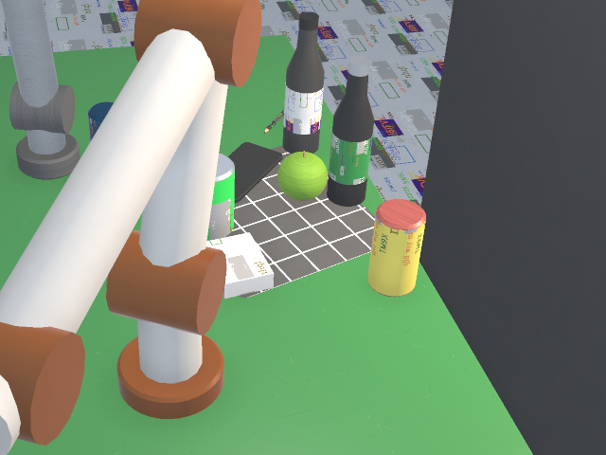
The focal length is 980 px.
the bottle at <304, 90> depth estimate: 5 ft.
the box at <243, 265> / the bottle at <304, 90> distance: 1 ft.
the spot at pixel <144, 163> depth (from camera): 3 ft.
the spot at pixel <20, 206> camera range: 5 ft.
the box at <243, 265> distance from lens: 4 ft.
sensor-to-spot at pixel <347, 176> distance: 5 ft.
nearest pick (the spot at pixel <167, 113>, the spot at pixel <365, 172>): The spot at pixel <167, 113>.
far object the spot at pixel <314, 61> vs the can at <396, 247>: The spot at pixel <314, 61>.
